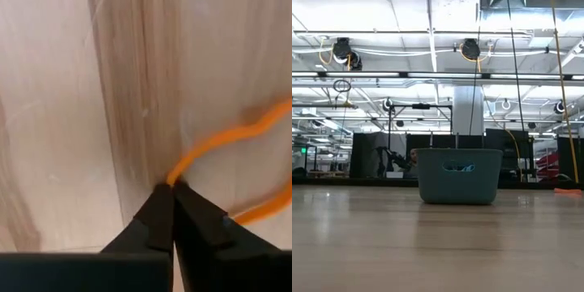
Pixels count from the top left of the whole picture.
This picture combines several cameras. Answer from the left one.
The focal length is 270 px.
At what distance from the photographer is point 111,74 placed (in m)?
0.086

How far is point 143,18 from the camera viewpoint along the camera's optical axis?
0.080 meters

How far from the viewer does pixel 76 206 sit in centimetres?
10.6

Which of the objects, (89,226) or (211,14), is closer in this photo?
(211,14)

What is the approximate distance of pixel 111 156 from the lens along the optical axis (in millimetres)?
97

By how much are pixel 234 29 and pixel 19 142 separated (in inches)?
3.08

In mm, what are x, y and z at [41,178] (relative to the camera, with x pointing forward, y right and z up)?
(100, -38, -12)

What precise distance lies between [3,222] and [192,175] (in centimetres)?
7.6

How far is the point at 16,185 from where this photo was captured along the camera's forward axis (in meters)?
0.100

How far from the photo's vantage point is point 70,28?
80mm

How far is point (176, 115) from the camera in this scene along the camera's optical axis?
0.303 ft

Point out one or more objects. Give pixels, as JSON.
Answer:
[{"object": "thin orange rubber band", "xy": [269, 156]}]

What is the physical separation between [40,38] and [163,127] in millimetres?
47

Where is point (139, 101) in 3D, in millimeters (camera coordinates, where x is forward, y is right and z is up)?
(90, -2, 14)

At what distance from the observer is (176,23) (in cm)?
8.1
